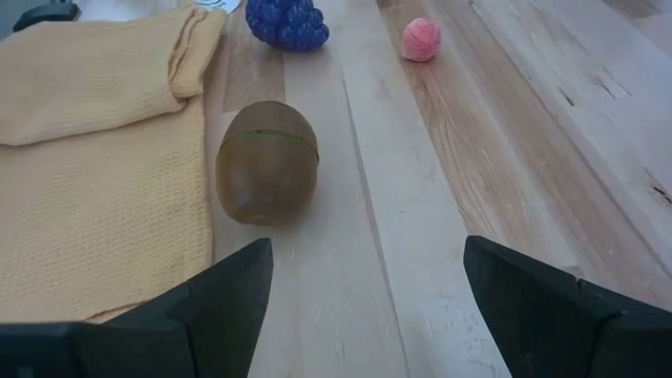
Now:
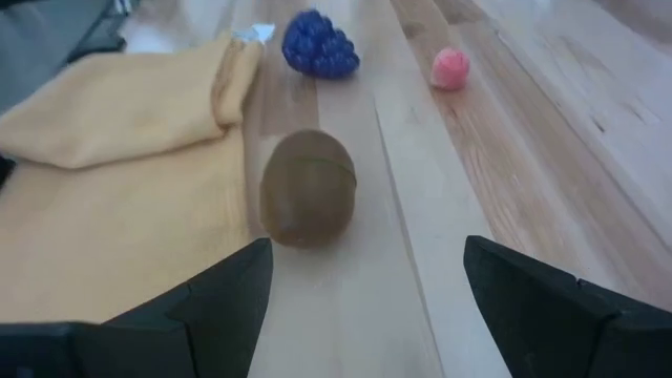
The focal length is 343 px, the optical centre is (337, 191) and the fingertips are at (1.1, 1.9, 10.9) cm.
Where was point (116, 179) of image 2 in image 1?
[66, 155]
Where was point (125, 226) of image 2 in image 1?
[75, 204]
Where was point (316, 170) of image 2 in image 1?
[277, 144]
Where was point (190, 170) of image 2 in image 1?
[146, 146]
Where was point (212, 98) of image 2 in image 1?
[170, 69]
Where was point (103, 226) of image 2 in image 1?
[51, 205]
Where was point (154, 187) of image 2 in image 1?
[108, 163]
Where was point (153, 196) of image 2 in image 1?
[106, 173]
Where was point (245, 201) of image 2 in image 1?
[203, 176]
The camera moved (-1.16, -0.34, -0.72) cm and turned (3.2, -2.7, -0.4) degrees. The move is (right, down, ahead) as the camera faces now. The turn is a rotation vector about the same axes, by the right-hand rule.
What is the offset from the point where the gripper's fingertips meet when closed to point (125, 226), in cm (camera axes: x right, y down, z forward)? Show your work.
Match in image 1: (75, 204)
Lens distortion: small
With the camera's turn undone = (75, 204) rotated by (-3.2, 2.7, 0.4) degrees = (99, 221)
Disparity in x = 99 − 125 = -26 px
Pixels from centre = 99 − 337 = -238 px
Depth = (focal length × move right − pixels from centre × move ahead) ÷ disparity = (343 × (-1.16) − (-238) × (-0.72)) ÷ (-26) = (-397.88 − 171.36) ÷ (-26) = -569.24 ÷ (-26) = 21.9 cm
Right of the camera ≈ -13.7 cm
Down from the camera ≈ 2.2 cm
From the fingertips = (right, down, depth) − fingertips = (-13.7, 2.2, 21.9) − (1.1, 1.9, 10.9) = (-14.8, 0.3, 11.0) cm
Between the fingers? no
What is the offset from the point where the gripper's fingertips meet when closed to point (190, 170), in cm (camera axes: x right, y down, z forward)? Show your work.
Match in image 1: (146, 146)
Lens distortion: small
With the camera's turn undone = (146, 146) rotated by (-3.2, 2.7, 0.4) degrees = (168, 165)
Disparity in x = 168 − 190 = -22 px
Pixels from centre = 168 − 337 = -169 px
Depth = (focal length × move right − pixels from centre × move ahead) ÷ disparity = (343 × (-1.16) − (-169) × (-0.72)) ÷ (-22) = (-397.88 − 121.68) ÷ (-22) = -519.56 ÷ (-22) = 23.6 cm
Right of the camera = (x − centre x) × depth ÷ focal length = (190 − 337) × 23.6 ÷ 343 = -10.1 cm
Down from the camera = (y − centre y) × depth ÷ focal length = (170 − 191) × 23.6 ÷ 343 = -1.4 cm
From the fingertips = (right, down, depth) − fingertips = (-10.1, -1.4, 23.6) − (1.1, 1.9, 10.9) = (-11.2, -3.3, 12.7) cm
Between the fingers? no
